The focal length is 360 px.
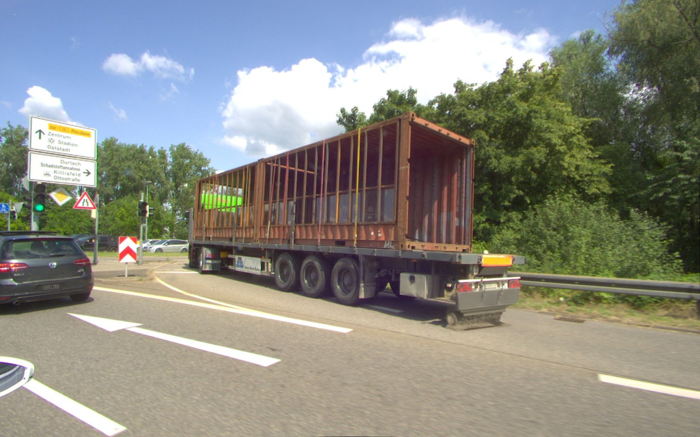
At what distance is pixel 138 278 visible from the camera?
423 inches

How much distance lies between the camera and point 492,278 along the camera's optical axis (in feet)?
23.9

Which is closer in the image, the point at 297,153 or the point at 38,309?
the point at 38,309

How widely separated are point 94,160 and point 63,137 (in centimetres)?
138

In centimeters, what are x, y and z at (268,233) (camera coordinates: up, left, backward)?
(-23, 248, -1080)

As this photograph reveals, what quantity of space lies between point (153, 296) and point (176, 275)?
5.27 metres

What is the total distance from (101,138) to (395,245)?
15.1m

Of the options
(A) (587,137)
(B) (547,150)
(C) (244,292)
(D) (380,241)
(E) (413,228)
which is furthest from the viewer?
(A) (587,137)

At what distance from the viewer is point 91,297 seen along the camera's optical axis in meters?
7.51

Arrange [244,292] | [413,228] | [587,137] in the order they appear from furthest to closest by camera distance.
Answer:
[587,137], [244,292], [413,228]

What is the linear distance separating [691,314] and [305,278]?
26.5 ft

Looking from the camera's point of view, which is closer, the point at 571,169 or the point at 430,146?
the point at 430,146

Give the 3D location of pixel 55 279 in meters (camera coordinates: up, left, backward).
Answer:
(-0.96, 5.44, -6.60)

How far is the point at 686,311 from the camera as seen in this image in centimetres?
717

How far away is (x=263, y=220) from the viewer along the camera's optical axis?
11018 mm

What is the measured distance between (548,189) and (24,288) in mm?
22048

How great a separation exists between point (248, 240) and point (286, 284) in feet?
8.90

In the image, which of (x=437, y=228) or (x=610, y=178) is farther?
(x=610, y=178)

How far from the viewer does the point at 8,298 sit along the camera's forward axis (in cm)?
612

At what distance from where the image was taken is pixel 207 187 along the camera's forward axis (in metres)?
14.9

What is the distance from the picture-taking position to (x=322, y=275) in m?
8.85

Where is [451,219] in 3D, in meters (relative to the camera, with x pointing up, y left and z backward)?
(0.13, -2.49, -8.83)

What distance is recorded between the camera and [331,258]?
8.90m
